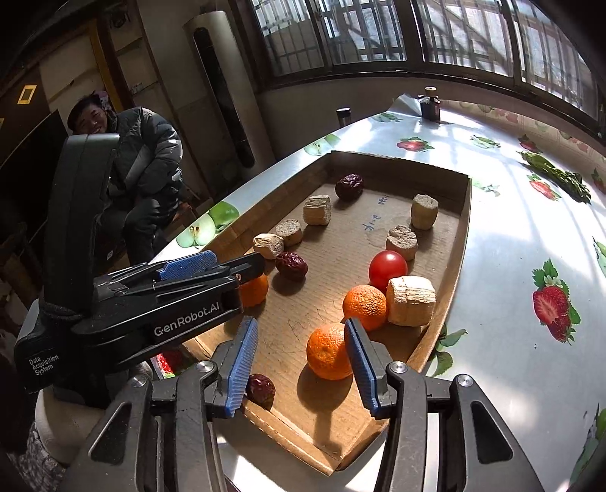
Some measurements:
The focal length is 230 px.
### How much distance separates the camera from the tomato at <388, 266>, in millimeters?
157

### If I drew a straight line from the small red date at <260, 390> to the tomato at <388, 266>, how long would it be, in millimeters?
120

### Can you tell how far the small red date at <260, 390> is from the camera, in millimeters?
127

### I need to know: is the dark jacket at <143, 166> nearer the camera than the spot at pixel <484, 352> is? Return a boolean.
false

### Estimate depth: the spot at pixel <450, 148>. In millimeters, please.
328

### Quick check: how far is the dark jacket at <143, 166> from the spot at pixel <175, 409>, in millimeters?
1078

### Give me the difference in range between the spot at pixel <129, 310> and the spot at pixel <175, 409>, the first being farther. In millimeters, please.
21

